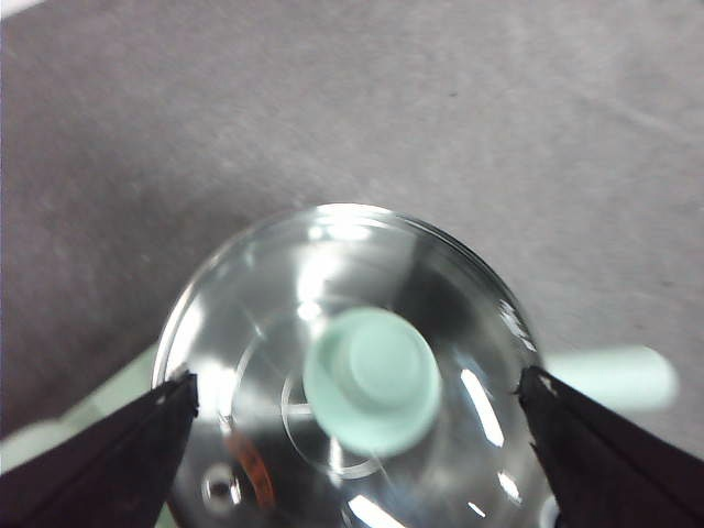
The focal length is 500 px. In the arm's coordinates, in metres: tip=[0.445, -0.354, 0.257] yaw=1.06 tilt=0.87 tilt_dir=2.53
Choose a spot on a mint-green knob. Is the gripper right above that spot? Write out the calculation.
Mint-green knob: at (370, 373)
Where the gripper would land: (344, 428)
Error right in the picture ≈ 0.006 m
Error up in the picture ≈ 0.014 m
Picture right, in the arm's axes = (cos(yaw), sin(yaw)) = (cos(1.06), sin(1.06)) = (0.489, 0.872)
Picture up, in the arm's axes = (-sin(yaw), cos(yaw)) = (-0.872, 0.489)
Move = error right * picture right + error up * picture up = 0.006 * (0.489, 0.872) + 0.014 * (-0.872, 0.489) = (-0.009, 0.012) m
Target = tip + move = (0.445, -0.354) + (-0.009, 0.012) = (0.436, -0.342) m
Length of the move = sqrt((-0.009)^2 + 0.012^2) = 0.015 m
Lined up (within 0.02 m)? 0.015 < 0.02, so yes
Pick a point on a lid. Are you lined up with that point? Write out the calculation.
Lid: at (358, 349)
Where the gripper would land: (344, 428)
Error right in the picture ≈ 0.002 m
Error up in the picture ≈ 0.021 m
Picture right, in the arm's axes = (cos(yaw), sin(yaw)) = (cos(1.06), sin(1.06)) = (0.489, 0.872)
Picture up, in the arm's axes = (-sin(yaw), cos(yaw)) = (-0.872, 0.489)
Move = error right * picture right + error up * picture up = 0.002 * (0.489, 0.872) + 0.021 * (-0.872, 0.489) = (-0.017, 0.012) m
Target = tip + move = (0.445, -0.354) + (-0.017, 0.012) = (0.428, -0.342) m
Length of the move = sqrt((-0.017)^2 + 0.012^2) = 0.021 m
Lined up (within 0.02 m)? 0.021 >= 0.02, so no
